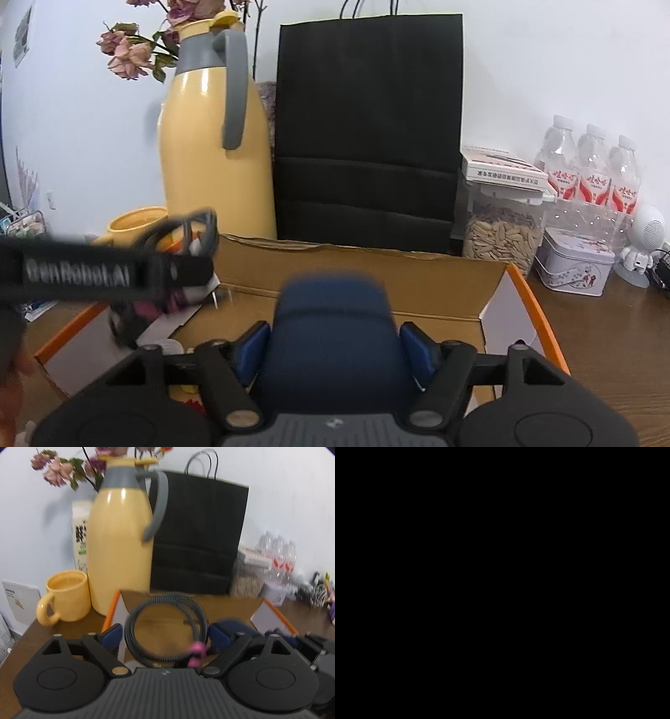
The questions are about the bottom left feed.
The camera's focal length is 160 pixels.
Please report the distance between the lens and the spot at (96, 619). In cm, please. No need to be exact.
30

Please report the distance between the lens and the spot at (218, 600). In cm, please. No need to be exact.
31

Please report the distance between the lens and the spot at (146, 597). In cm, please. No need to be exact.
29

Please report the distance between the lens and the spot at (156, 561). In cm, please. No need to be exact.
42

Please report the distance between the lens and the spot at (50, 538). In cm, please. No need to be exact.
49

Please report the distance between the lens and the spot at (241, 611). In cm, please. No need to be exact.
33

